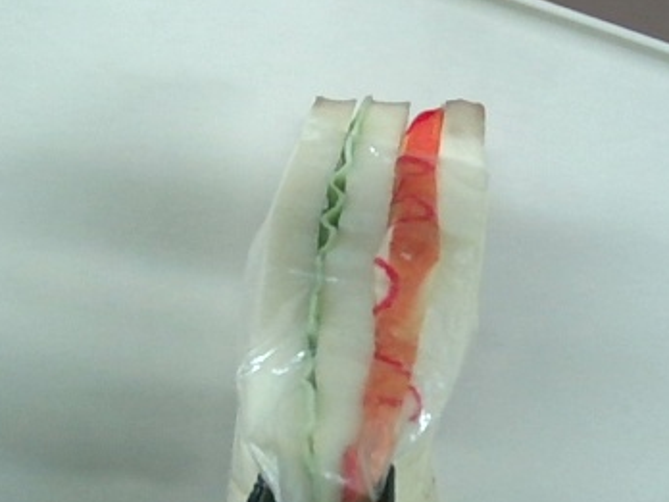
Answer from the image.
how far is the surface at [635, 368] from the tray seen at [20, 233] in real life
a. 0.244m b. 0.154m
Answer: a
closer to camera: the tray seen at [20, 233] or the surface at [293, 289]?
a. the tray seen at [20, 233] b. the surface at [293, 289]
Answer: b
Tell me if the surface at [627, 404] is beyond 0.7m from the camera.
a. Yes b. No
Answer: b
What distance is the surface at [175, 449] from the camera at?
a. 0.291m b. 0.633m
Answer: a
